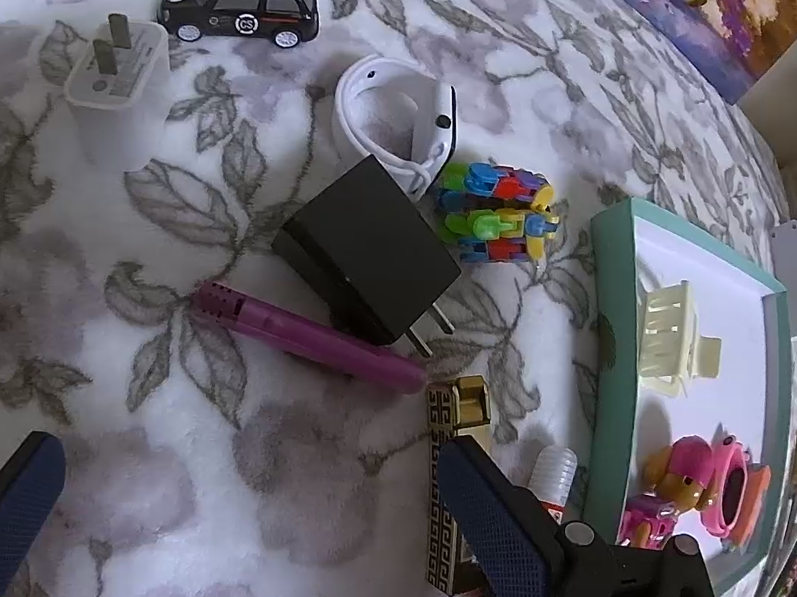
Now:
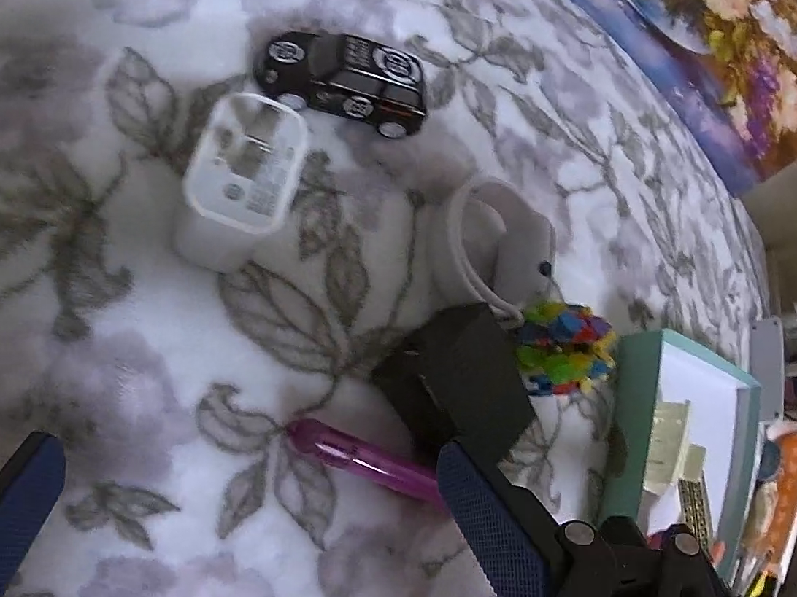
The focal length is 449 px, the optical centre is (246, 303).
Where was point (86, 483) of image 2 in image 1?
[14, 360]
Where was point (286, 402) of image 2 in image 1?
[187, 274]
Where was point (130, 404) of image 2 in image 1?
[50, 286]
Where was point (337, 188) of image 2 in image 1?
[233, 92]
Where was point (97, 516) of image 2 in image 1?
[23, 392]
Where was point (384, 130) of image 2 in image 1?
[279, 41]
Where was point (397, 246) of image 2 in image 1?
[295, 132]
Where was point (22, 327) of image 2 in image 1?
out of view
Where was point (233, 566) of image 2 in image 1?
[145, 442]
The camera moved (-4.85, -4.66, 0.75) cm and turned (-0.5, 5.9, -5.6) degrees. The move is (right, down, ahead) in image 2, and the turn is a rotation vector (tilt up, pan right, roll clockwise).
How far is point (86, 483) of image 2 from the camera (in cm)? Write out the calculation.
Same point in image 1: (14, 360)
Lens distortion: too large to triangulate
Depth ≈ 12.8 cm
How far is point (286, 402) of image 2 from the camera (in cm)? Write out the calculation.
Same point in image 1: (187, 274)
Lens distortion: small
Corrected for the turn = (187, 274) rotated by (0.5, -5.9, 5.6) degrees = (143, 261)
Parallax in x = 143 - 286 = -143 px
Pixels from centre = 143 - 246 = -103 px
Depth = (focal length × move right - pixels from centre × move ahead) / parallax = (449 × (-4.85) - (-103) × 0.75) / (-143) = (-2177.65 - (-77.25)) / (-143) = -2100.4 / (-143) = 14.7 cm
